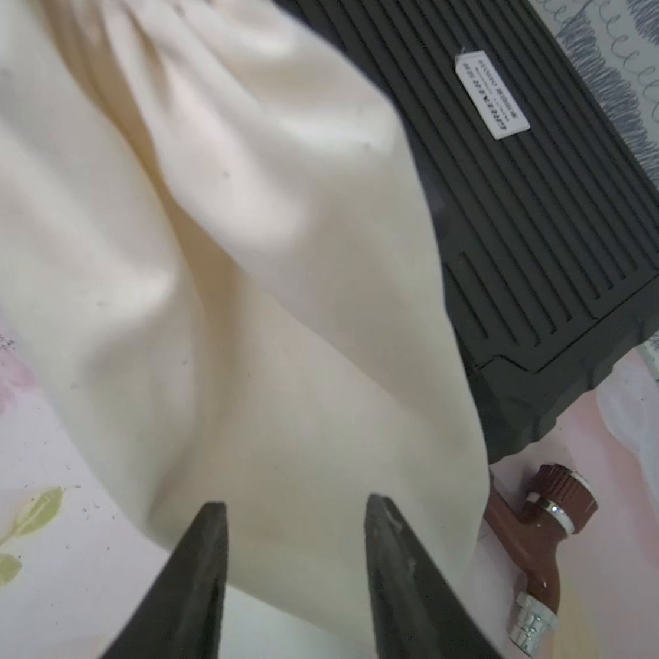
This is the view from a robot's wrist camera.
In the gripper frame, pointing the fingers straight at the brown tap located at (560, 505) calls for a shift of 179mm to the right and 150mm down.
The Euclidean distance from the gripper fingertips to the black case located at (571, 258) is 274mm.
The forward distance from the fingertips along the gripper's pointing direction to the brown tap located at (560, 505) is 120mm.
